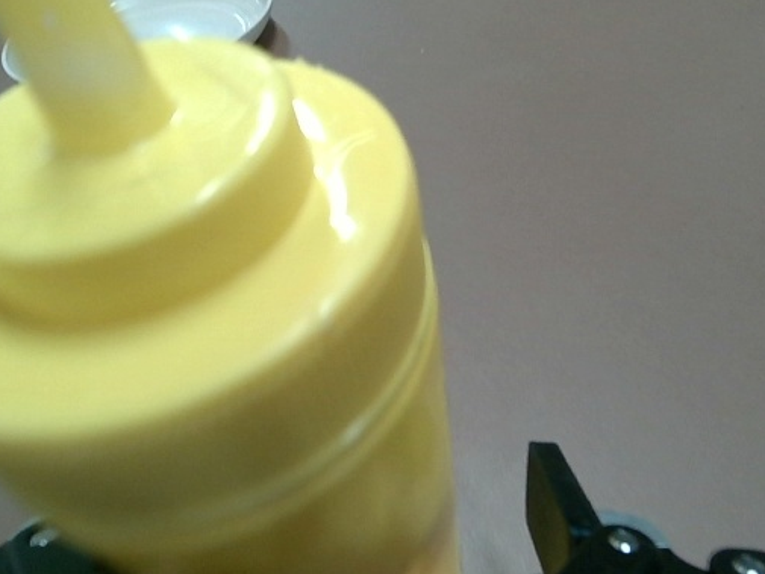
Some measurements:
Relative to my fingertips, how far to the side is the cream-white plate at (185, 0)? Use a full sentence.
The left/right gap between the gripper fingers and the cream-white plate at (185, 0) measures 6 in to the left.
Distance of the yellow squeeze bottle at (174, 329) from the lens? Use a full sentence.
The distance from the camera to the yellow squeeze bottle at (174, 329) is 3 in.
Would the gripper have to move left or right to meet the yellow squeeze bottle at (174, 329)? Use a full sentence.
Measured against the claw, the yellow squeeze bottle at (174, 329) lies left.
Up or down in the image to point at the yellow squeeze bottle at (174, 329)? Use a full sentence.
In the camera picture, the jaws need to travel toward the yellow squeeze bottle at (174, 329) by going up.
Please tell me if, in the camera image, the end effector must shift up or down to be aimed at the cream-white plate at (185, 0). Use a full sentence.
In the camera picture, the vertical way to aim at the cream-white plate at (185, 0) is up.
